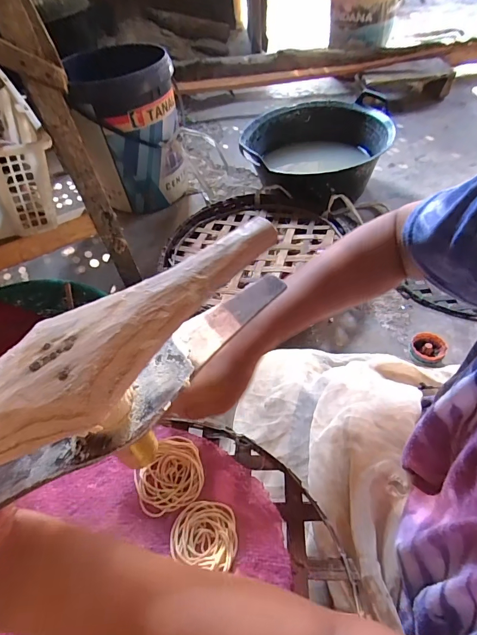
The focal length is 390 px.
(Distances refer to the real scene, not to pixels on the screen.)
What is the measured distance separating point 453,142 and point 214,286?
1.532 metres

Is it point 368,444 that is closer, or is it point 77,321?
point 77,321

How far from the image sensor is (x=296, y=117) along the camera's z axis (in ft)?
4.097

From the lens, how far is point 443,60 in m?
1.581

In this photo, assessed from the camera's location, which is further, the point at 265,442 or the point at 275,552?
the point at 265,442

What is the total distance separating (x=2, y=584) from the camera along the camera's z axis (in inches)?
8.78

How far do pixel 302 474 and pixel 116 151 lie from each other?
39.08 inches

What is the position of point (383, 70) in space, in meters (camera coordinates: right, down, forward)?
(0.570, -0.968, 1.524)

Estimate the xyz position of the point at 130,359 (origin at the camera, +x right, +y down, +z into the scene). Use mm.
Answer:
(-57, 23, 210)

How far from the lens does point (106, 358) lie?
0.206 m

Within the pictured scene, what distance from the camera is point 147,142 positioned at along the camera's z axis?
3.537ft

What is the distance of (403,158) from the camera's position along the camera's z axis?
1.315 metres

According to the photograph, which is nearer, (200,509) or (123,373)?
(123,373)

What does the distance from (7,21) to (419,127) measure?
142.5 cm

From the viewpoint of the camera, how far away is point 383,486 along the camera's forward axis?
15.19 inches

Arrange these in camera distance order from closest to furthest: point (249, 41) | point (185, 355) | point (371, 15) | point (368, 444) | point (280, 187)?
1. point (185, 355)
2. point (368, 444)
3. point (280, 187)
4. point (371, 15)
5. point (249, 41)

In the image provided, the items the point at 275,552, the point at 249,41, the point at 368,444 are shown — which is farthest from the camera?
the point at 249,41

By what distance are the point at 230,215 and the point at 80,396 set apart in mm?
943

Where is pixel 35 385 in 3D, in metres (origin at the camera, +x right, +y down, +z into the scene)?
(-0.102, 0.034, 0.198)

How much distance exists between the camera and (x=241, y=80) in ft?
5.229

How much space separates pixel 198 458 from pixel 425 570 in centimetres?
22.7

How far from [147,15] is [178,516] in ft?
8.537

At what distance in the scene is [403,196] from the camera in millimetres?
1132
